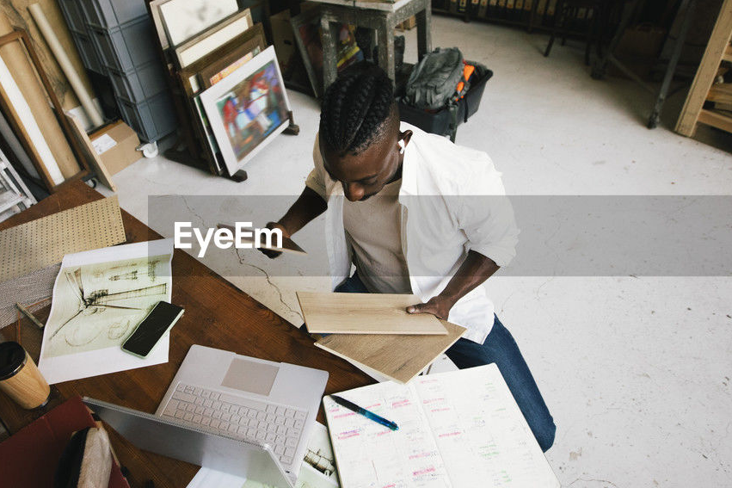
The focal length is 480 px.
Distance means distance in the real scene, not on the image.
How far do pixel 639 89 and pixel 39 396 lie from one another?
13.4 ft

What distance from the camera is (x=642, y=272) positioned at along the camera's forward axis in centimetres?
239

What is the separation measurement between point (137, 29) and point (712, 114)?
3.48 meters

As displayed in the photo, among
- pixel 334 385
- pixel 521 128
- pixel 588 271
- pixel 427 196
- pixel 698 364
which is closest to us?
pixel 334 385

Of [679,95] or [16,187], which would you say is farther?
[679,95]

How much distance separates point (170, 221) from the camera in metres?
2.67

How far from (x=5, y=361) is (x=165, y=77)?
8.72ft

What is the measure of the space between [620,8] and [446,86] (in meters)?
2.12

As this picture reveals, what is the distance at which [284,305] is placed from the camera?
7.25ft

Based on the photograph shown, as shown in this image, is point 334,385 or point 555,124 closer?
point 334,385

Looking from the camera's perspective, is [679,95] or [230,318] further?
[679,95]

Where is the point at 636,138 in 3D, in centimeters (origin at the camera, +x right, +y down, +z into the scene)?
(167, -66, 321)

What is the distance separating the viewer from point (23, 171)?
2.90m

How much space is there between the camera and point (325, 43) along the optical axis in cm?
314

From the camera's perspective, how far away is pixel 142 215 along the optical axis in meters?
2.70

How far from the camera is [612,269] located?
2.41 meters

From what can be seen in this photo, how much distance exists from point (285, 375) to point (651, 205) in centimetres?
245

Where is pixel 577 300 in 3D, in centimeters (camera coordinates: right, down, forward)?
(93, 25, 228)

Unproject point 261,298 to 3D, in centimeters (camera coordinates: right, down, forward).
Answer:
(-51, 26, 225)

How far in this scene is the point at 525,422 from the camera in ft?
3.31

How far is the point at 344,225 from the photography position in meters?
1.42

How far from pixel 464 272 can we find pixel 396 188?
0.93ft

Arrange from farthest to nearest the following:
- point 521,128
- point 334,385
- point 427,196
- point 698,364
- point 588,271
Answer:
point 521,128, point 588,271, point 698,364, point 427,196, point 334,385
